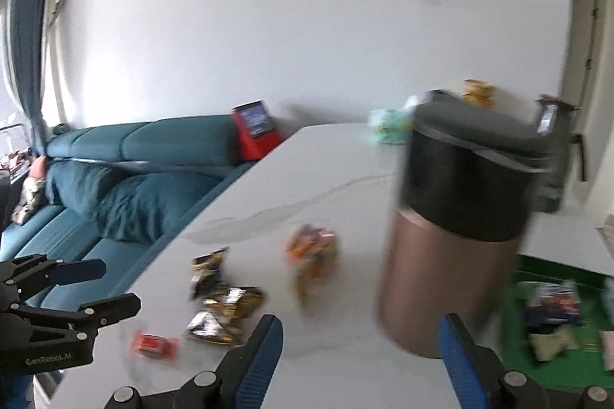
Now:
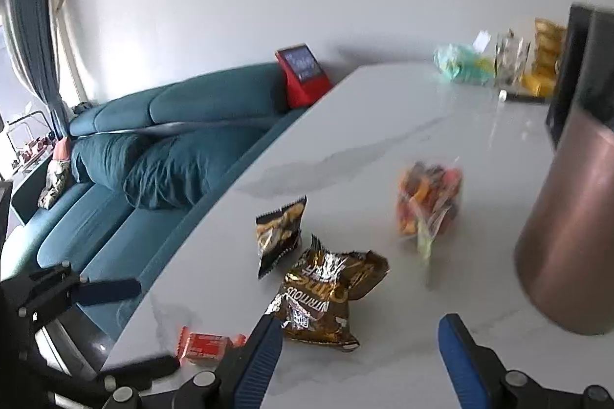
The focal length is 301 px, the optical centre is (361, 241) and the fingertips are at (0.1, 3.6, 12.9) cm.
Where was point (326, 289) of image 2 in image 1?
[229, 309]
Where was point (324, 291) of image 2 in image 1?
[228, 310]
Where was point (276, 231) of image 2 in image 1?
[205, 270]
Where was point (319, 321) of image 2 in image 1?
[224, 329]
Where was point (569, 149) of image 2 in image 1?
[397, 222]
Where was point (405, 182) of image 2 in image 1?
[291, 239]
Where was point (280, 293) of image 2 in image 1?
[202, 311]
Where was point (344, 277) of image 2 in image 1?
[240, 302]
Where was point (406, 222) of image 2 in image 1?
[289, 268]
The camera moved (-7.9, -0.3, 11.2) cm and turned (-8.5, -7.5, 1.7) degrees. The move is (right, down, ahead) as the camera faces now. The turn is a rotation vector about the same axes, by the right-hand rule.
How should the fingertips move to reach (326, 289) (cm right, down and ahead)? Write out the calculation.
Same point in image 1: (229, 309)
Lens distortion: too large to triangulate
Estimated depth ≈ 21.9 cm
Right of the camera = (x - centre x) · depth / focal length = (326 - 361) · 21.9 / 301 = -2.5 cm
Down from the camera = (y - centre y) · depth / focal length = (289 - 241) · 21.9 / 301 = 3.5 cm
From the fingertips = (right, down, depth) - fingertips = (-2.5, 3.5, 21.9) - (0.1, 3.6, 12.9) = (-2.6, -0.1, 9.0) cm
If I closed now, would that point be between the fingertips? no
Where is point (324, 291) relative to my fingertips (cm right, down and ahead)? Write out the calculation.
Same point in image 1: (228, 310)
Lens distortion: too large to triangulate
Estimated depth ≈ 22.0 cm
Right of the camera = (x - centre x) · depth / focal length = (324 - 361) · 22.0 / 301 = -2.7 cm
Down from the camera = (y - centre y) · depth / focal length = (291 - 241) · 22.0 / 301 = 3.7 cm
From the fingertips = (right, down, depth) - fingertips = (-2.7, 3.7, 22.0) - (0.1, 3.6, 12.9) = (-2.8, 0.1, 9.1) cm
If I closed now, would that point be between the fingertips? no
